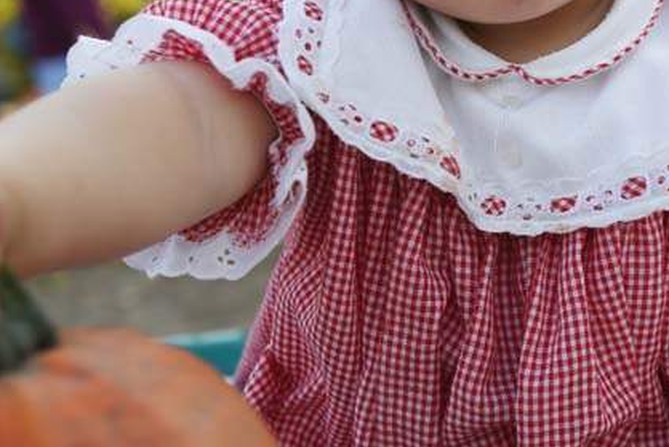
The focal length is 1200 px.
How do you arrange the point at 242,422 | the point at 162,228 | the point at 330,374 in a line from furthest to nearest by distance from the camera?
the point at 330,374 > the point at 162,228 > the point at 242,422

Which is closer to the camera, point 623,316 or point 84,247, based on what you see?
point 84,247

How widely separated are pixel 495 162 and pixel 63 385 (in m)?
0.46

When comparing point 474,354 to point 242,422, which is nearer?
point 242,422

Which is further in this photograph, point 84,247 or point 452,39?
point 452,39

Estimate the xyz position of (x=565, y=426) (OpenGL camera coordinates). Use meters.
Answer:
(0.19, -0.17, -0.97)

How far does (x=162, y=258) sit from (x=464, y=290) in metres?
0.26

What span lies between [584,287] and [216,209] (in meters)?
0.31

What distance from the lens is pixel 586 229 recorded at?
1000 mm

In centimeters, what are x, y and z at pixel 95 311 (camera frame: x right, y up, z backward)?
(-72, -27, -372)

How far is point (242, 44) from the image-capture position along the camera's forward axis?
0.98 m

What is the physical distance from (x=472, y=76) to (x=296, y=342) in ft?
1.06

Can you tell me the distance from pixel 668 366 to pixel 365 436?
0.28 metres

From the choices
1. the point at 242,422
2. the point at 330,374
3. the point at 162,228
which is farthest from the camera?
the point at 330,374

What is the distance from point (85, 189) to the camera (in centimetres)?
80

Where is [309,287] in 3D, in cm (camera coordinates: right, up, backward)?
(-2, -6, -110)

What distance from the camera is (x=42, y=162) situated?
2.54 feet

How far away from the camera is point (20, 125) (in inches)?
31.3

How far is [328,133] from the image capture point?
104cm

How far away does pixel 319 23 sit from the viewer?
3.30 ft

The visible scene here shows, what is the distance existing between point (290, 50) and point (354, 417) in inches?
13.2

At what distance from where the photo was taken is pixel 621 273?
3.26ft

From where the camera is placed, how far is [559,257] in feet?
3.29
